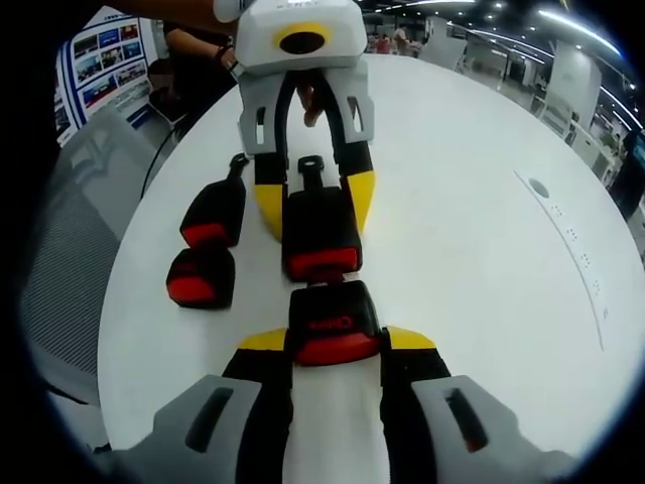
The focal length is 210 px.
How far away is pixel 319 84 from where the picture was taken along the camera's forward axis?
128 mm

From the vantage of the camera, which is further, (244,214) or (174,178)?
(174,178)

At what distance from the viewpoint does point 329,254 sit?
132mm

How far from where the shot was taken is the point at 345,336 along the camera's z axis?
0.341ft

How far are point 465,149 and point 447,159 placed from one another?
0.186ft

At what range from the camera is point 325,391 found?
0.104m

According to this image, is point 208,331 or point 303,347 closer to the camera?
point 303,347

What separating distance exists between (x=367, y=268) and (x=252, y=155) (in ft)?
0.380

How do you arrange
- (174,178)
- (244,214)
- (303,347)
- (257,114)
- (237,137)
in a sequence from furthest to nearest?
(237,137)
(174,178)
(244,214)
(257,114)
(303,347)

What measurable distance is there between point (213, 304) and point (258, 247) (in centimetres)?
6.1

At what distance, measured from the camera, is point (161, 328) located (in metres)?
0.129

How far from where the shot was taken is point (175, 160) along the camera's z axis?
30.1 centimetres

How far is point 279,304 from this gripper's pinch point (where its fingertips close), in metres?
0.044

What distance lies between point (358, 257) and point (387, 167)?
13.1cm

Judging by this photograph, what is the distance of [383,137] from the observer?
0.263 m

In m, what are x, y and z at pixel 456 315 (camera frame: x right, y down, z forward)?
(0.089, 0.054, 0.123)

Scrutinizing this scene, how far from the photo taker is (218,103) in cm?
51.6

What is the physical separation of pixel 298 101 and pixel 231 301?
42.2 cm

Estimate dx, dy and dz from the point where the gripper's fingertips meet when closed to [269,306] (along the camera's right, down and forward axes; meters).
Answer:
(-0.046, -0.014, 0.015)

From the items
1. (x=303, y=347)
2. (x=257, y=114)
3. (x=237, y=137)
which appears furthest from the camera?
(x=237, y=137)

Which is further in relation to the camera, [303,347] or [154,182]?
[154,182]

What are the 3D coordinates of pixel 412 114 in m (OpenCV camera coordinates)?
(0.151, -0.223, 0.316)

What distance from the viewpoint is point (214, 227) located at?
0.152m

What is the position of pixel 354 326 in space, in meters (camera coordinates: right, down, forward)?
(0.014, 0.047, 0.107)

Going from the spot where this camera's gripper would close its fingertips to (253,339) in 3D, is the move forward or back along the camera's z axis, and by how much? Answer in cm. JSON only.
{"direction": "back", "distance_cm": 3.5}

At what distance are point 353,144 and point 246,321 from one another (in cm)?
14.8

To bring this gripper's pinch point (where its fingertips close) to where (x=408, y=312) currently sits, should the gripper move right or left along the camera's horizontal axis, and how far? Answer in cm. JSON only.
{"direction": "right", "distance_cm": 4.9}
